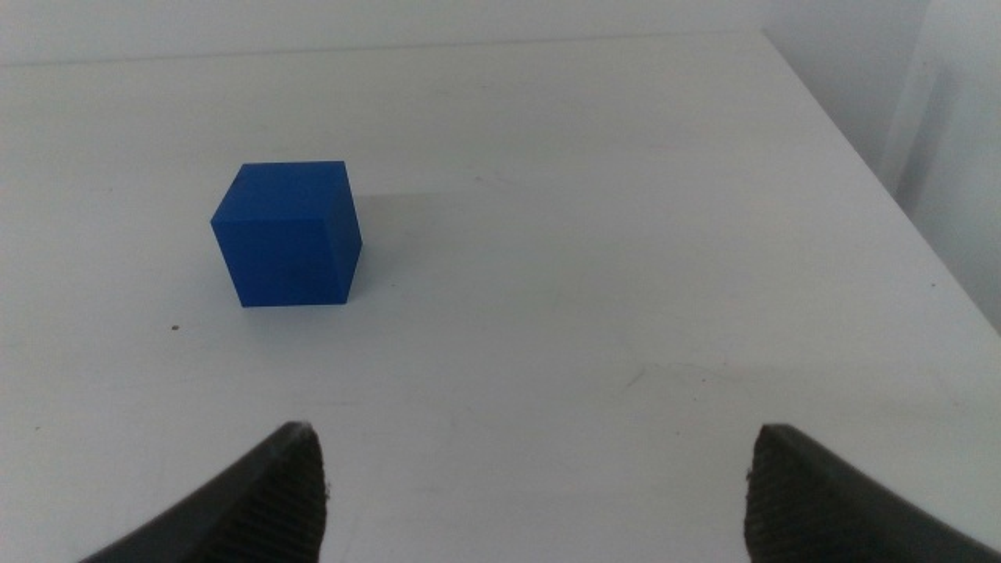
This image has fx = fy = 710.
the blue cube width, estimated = 0.07 meters
